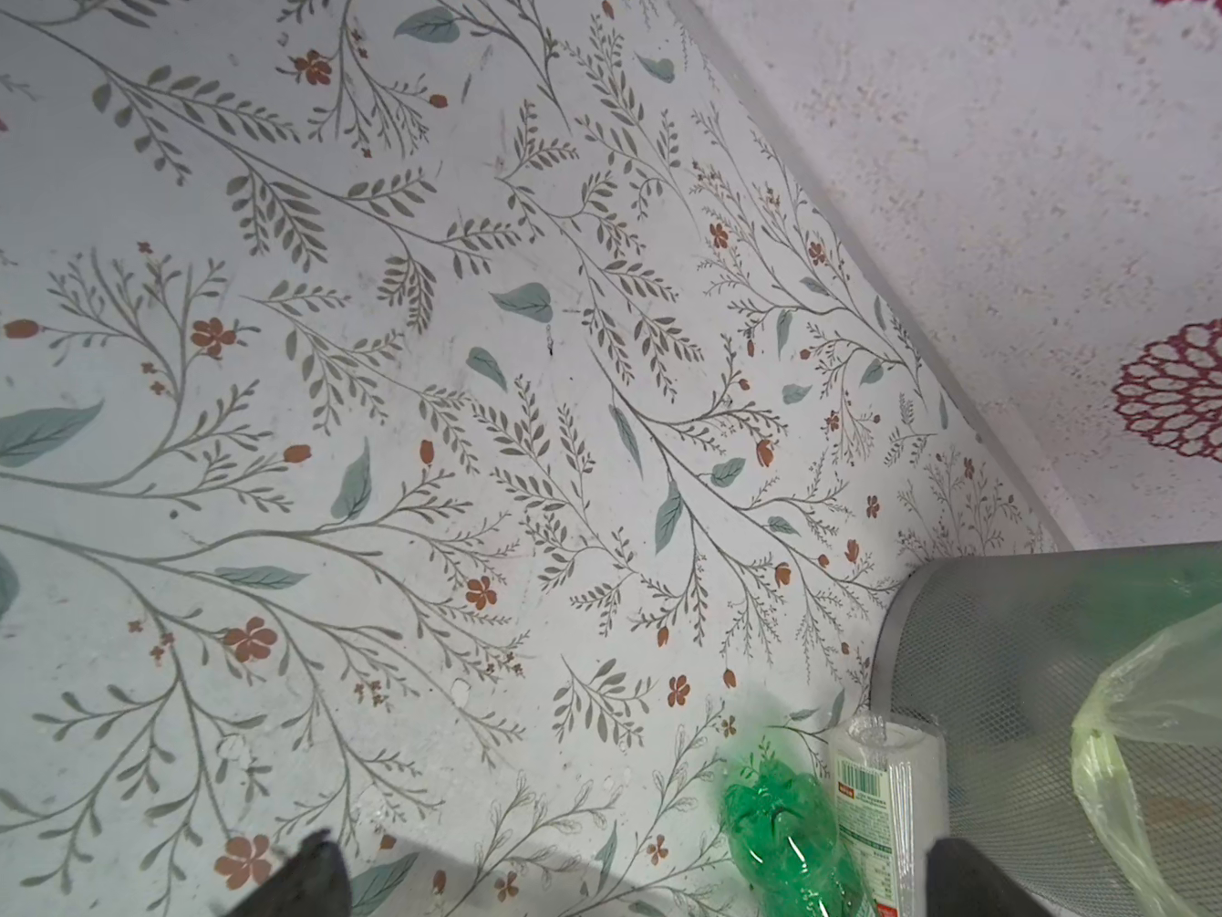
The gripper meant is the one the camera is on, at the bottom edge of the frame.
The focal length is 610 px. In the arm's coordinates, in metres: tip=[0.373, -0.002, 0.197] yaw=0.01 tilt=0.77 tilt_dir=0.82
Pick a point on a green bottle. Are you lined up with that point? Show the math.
Green bottle: pixel (778, 817)
Going straight down, the gripper lands at: (375, 687)
Offset right in the picture ≈ 0.191 m
Offset up in the picture ≈ -0.078 m
Picture right, in the arm's axes = (cos(yaw), sin(yaw)) = (cos(0.01), sin(0.01)) = (1.000, 0.010)
Picture up, in the arm's axes = (-sin(yaw), cos(yaw)) = (-0.010, 1.000)
Move = offset right · picture right + offset up · picture up = 0.191 · (1.000, 0.010) + (-0.078) · (-0.010, 1.000) = (0.192, -0.076) m
New position = tip + move = (0.373, -0.002) + (0.192, -0.076) = (0.565, -0.078) m
Distance to move = √(0.192² + (-0.076)²) = 0.206 m
Lined up (within 0.02 m)? 0.206 ≥ 0.02, so no
